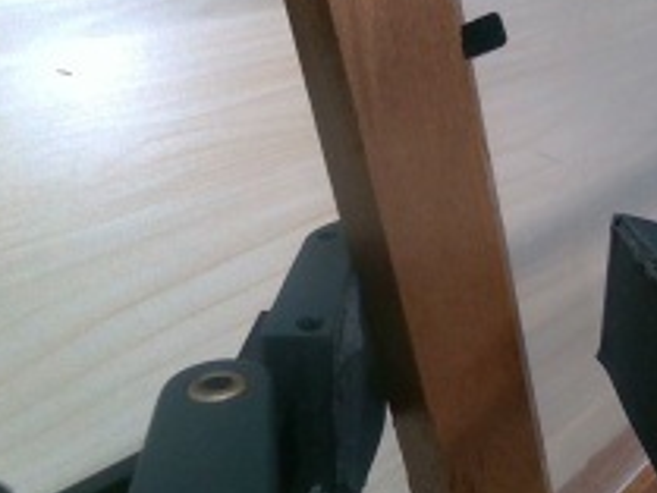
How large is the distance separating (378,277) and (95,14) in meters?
0.243

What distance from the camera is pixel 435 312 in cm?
7.9

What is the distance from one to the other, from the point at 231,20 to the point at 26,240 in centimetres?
14.0

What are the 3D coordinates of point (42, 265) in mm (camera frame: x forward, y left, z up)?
(200, 78, -5)

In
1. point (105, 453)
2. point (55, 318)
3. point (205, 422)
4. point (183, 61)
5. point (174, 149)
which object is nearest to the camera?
point (205, 422)

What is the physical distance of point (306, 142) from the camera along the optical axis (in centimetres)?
25.6

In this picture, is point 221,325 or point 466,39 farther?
point 221,325

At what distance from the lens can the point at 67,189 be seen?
219 mm

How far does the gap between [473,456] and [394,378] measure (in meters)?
0.015

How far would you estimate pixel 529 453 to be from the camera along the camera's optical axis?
9.1 cm

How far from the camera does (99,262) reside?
20.4 centimetres

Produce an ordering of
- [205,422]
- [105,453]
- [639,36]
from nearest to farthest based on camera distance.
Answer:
[205,422] < [639,36] < [105,453]

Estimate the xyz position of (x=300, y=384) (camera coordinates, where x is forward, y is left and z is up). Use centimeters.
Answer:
(7.2, 0.3, -1.4)

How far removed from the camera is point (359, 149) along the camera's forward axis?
72mm

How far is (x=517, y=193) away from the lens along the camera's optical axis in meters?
0.096

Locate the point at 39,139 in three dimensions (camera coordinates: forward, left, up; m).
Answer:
(0.230, 0.091, 0.034)

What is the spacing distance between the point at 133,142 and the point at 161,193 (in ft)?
0.081

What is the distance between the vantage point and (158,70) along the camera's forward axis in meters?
0.266

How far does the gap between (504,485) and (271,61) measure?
0.228 m

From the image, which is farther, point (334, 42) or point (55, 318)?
point (55, 318)

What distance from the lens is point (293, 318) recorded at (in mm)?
74

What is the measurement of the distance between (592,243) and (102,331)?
0.434 ft

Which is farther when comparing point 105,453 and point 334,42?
point 105,453
